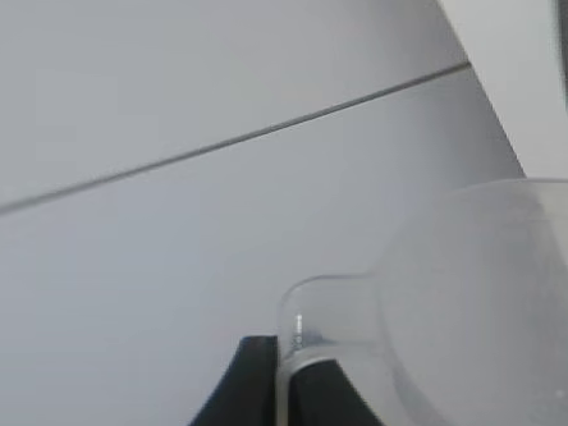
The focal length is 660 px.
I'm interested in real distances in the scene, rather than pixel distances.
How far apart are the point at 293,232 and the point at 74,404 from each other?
202 millimetres

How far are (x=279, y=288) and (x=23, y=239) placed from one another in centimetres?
18.9

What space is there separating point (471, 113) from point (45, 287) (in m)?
0.372

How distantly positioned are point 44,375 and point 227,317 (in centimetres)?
13.1

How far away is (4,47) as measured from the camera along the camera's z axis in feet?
1.682

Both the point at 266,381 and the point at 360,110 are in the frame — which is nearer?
the point at 266,381

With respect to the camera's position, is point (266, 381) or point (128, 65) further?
point (128, 65)

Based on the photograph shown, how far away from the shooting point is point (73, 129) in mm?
505

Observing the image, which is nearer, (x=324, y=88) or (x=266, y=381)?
(x=266, y=381)

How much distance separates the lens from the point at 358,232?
524 millimetres

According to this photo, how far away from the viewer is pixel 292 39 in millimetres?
567

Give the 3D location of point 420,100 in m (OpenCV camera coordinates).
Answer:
(0.116, -0.096, 0.566)

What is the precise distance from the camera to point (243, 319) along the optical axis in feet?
1.611

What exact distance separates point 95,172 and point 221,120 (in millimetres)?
108

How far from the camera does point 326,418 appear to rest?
8.8 cm

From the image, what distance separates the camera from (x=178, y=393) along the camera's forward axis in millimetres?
465

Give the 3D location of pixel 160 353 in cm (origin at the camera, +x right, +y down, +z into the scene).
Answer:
(-8.9, 10.1, 47.0)

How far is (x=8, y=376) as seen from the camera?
1.455 feet

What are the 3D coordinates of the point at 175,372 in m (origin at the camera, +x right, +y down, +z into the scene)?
(-0.077, 0.115, 0.469)

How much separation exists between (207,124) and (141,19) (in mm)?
106

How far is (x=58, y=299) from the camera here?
46.6cm
